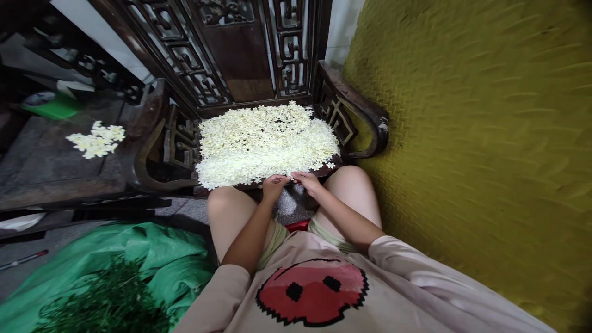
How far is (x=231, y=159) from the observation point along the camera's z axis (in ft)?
1.626

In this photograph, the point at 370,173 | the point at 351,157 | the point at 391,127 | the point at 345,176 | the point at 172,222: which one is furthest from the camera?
the point at 172,222

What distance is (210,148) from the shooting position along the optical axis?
0.590 meters

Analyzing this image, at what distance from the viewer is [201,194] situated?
20.96 inches

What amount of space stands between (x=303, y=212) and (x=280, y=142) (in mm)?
538

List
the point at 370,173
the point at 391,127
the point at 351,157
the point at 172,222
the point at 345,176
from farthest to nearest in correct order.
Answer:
the point at 172,222, the point at 351,157, the point at 370,173, the point at 345,176, the point at 391,127

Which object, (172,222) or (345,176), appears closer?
(345,176)

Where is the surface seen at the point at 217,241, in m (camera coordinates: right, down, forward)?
(-0.192, 0.254, 0.376)

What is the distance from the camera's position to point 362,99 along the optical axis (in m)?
0.414

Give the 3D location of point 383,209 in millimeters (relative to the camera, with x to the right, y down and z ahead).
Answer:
(293, 177, 464)

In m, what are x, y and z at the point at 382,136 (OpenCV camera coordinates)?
(0.219, -0.096, 0.352)

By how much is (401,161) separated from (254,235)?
418 mm

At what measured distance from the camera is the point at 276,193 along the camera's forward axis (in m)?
0.404

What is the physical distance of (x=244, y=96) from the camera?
2.026ft

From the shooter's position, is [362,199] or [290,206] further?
[290,206]

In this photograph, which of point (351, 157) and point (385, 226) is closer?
point (385, 226)

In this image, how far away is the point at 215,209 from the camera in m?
0.378

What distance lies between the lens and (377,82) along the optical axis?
399 millimetres

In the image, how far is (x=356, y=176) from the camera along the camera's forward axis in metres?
0.428

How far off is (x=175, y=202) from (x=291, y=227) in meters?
0.775

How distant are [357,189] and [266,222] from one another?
27.1cm

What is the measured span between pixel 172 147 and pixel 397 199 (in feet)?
2.225

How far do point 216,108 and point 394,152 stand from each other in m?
0.714
